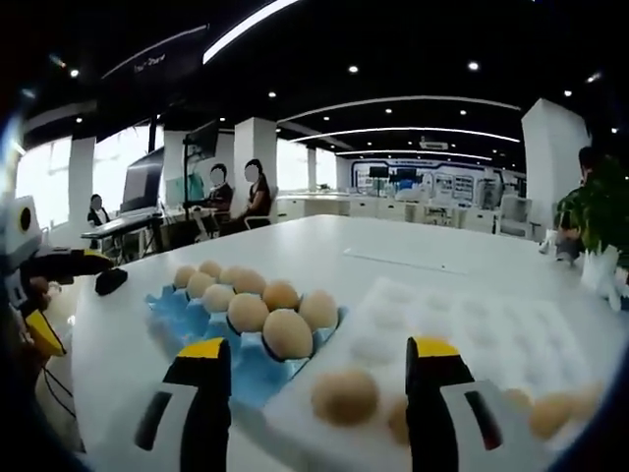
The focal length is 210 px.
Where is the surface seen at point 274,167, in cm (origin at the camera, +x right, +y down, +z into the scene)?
(-108.7, -192.0, 488.6)

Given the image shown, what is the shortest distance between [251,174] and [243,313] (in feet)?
7.96

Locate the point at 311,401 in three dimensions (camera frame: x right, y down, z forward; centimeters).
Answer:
(-0.4, 10.0, 10.4)

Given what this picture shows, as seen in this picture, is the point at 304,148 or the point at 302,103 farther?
the point at 304,148

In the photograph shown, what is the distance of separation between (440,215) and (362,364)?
685.1 centimetres

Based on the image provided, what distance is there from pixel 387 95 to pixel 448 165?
3.66m

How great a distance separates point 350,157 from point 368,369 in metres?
6.88

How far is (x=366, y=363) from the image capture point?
0.14m

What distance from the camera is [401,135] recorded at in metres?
5.25

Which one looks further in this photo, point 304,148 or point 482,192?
point 304,148

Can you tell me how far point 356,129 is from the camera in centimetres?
529.4

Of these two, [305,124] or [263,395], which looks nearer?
[263,395]

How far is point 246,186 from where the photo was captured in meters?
4.46

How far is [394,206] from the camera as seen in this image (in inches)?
101.45

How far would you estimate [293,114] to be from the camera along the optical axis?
13.842 feet

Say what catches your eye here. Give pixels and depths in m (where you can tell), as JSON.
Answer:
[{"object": "blue egg tray", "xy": [177, 315]}, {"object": "white moulded tray", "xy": [472, 329], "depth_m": 0.155}]

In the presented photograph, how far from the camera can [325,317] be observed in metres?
0.19

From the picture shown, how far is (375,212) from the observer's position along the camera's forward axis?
2.73 meters
